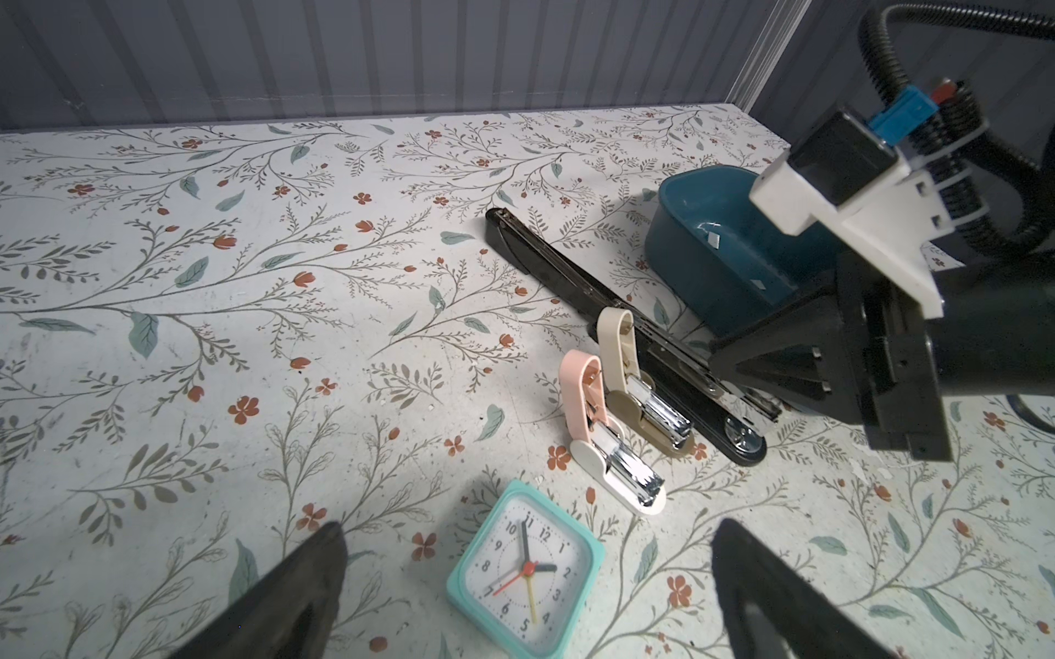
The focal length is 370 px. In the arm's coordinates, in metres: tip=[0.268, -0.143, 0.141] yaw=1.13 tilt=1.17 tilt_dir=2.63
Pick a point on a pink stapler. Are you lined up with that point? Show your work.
Pink stapler: pixel (588, 400)
Going straight down, the gripper lands at: (490, 600)
Offset right in the picture: about 0.054 m
Offset up in the picture: about 0.093 m
Picture right, in the arm's axes = (cos(yaw), sin(yaw)) = (cos(1.13), sin(1.13)) = (0.427, 0.904)
Picture up, in the arm's axes = (-sin(yaw), cos(yaw)) = (-0.904, 0.427)
Move = offset right * picture right + offset up * picture up = 0.054 * (0.427, 0.904) + 0.093 * (-0.904, 0.427) = (-0.061, 0.089) m
Target = tip + move = (0.268, -0.143) + (-0.061, 0.089) = (0.207, -0.054) m
Length of the move = sqrt((-0.061)^2 + 0.089^2) = 0.108 m
Lined up (within 0.02 m)? 0.108 >= 0.02, so no
